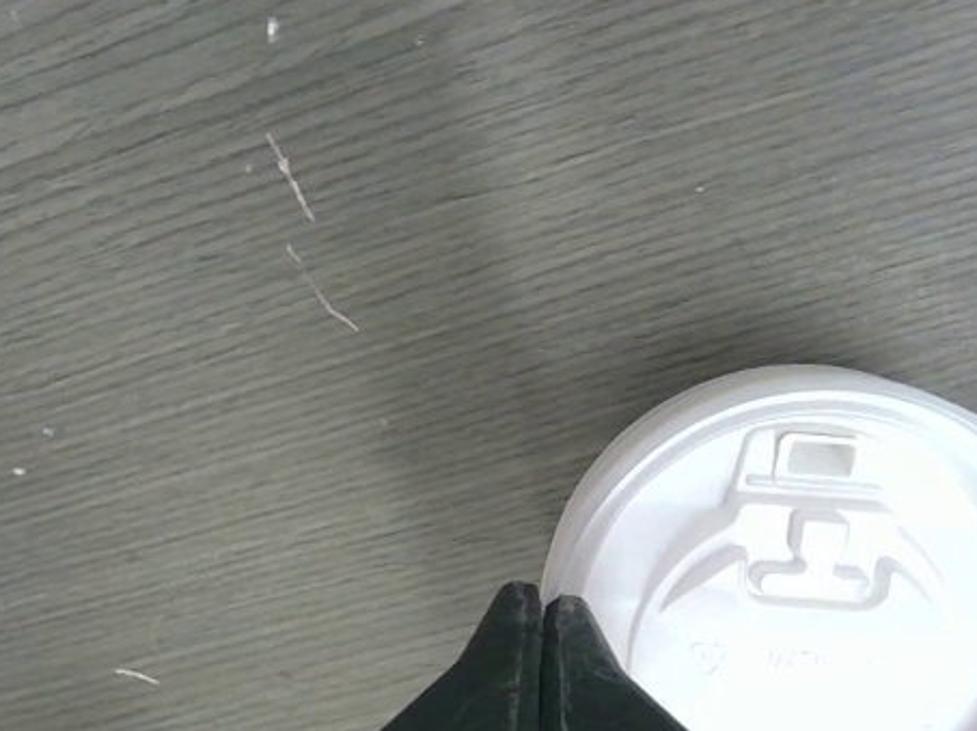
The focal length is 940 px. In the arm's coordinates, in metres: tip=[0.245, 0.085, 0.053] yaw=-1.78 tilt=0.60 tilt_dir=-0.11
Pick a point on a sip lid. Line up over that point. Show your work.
Sip lid: pixel (824, 550)
Spot straight below the gripper: (562, 533)
Offset right in the picture ≈ 0.045 m
Offset up in the picture ≈ 0.011 m
Picture right, in the arm's axes = (cos(yaw), sin(yaw)) = (cos(-1.78), sin(-1.78)) = (-0.208, -0.978)
Picture up, in the arm's axes = (-sin(yaw), cos(yaw)) = (0.978, -0.208)
Move = offset right × picture right + offset up × picture up = 0.045 × (-0.208, -0.978) + 0.011 × (0.978, -0.208) = (0.001, -0.046) m
Goal = tip + move = (0.245, 0.085) + (0.001, -0.046) = (0.246, 0.039) m
Length of the move = √(0.001² + (-0.046)²) = 0.046 m
Lined up before moving (within 0.02 m)? 0.046 ≥ 0.02, so no
